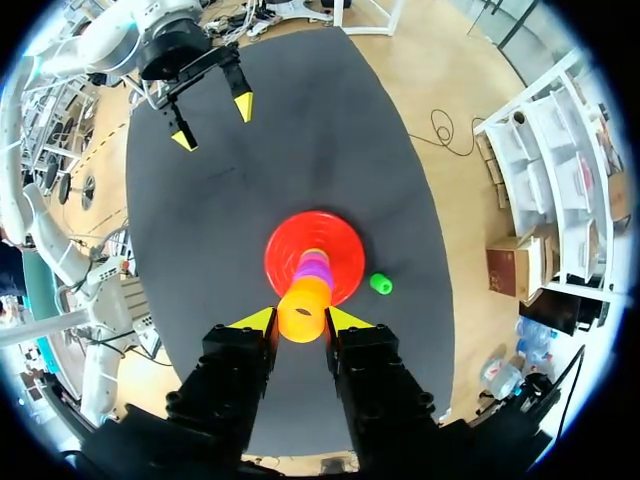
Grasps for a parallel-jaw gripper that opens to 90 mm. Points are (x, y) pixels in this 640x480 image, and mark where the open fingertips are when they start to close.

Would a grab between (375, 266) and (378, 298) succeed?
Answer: Yes

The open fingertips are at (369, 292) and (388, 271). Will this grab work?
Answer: Yes

